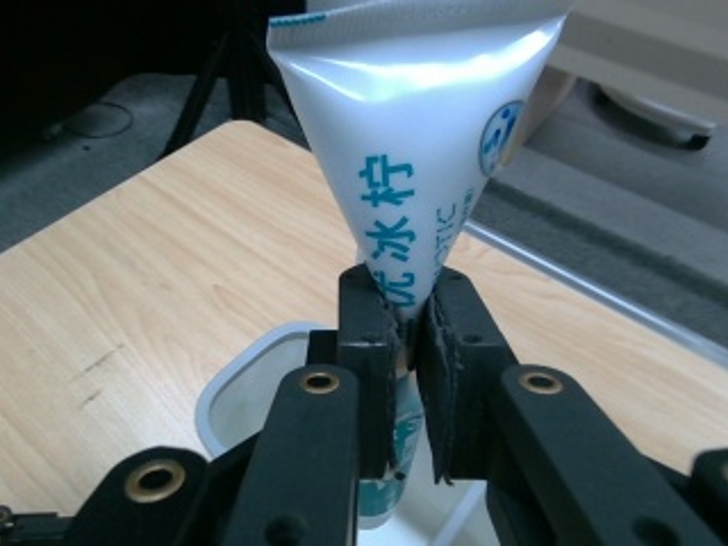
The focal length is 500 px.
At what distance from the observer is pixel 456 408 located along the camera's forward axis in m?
0.078

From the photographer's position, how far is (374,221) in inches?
3.12

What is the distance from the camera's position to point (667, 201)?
4.677 feet

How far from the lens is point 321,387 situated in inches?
2.79

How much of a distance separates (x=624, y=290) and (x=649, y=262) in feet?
0.438

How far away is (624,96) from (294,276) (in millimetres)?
1590

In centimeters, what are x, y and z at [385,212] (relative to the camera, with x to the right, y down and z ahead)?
(0.3, -0.9, 7.8)

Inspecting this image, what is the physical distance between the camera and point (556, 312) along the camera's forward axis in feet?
1.297

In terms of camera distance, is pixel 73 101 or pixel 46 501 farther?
pixel 73 101

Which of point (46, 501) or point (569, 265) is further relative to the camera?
point (569, 265)

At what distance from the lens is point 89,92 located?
1.455 meters

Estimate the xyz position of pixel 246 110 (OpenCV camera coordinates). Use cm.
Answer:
(-35.2, -48.8, 147.7)

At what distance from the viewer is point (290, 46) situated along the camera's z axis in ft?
0.230

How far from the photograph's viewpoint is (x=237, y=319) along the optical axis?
372mm

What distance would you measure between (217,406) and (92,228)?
0.929 feet

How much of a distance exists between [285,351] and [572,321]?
25.0 cm

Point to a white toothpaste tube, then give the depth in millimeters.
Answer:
(422,137), 70 millimeters

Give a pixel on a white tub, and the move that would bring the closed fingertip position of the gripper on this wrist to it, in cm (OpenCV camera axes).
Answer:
[228, 399], offset (-7.0, 5.2, 11.6)

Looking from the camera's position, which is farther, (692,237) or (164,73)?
(164,73)
